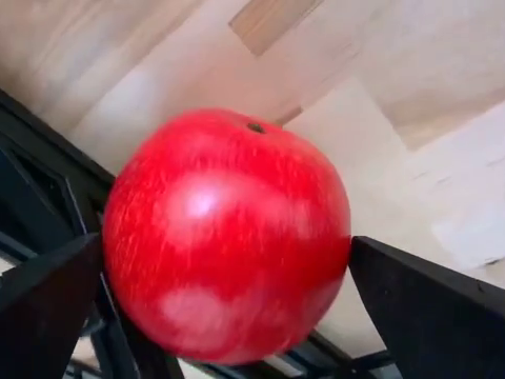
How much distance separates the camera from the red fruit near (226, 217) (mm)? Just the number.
91
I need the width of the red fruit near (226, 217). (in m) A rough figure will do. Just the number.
0.08
